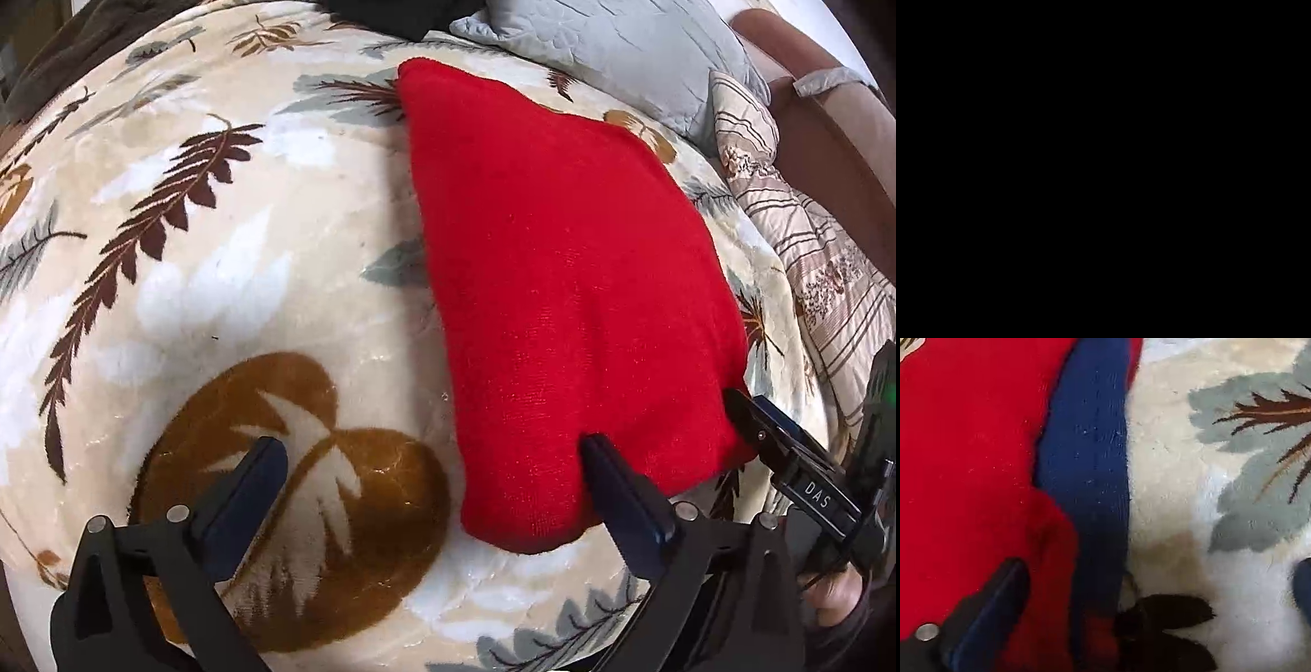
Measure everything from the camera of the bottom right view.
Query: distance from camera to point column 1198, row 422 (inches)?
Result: 5.8 in
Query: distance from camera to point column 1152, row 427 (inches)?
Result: 6.2 in
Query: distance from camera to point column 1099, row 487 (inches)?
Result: 4.8 in
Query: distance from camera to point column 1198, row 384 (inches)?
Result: 6.3 in
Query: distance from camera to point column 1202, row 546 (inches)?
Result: 4.7 in
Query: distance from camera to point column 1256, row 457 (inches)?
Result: 5.0 in
